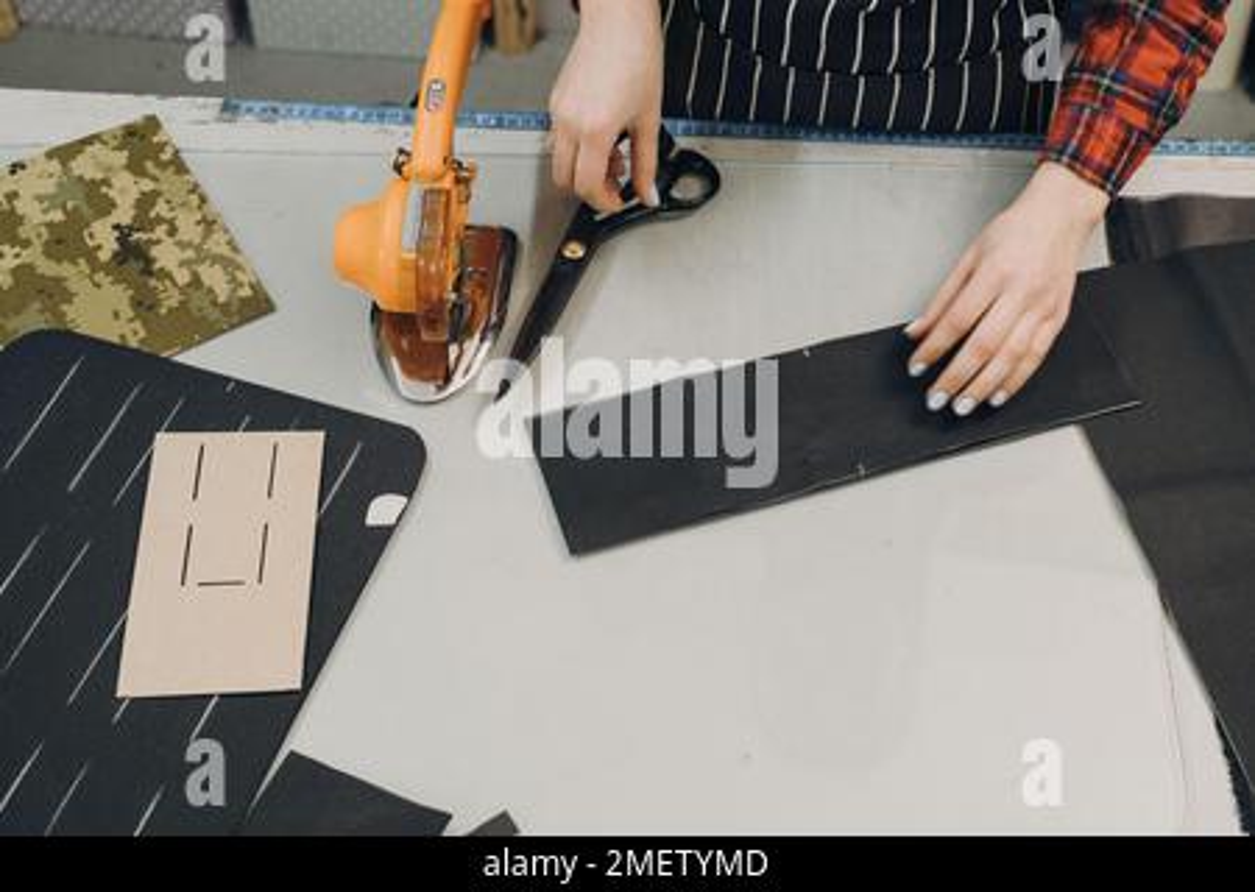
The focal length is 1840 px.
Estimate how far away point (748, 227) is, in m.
1.347
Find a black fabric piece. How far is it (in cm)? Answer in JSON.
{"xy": [812, 436], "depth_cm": 123.5}
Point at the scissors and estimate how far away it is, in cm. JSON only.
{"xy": [598, 229], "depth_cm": 132.1}
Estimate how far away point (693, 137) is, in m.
1.390
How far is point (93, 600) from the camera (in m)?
1.161
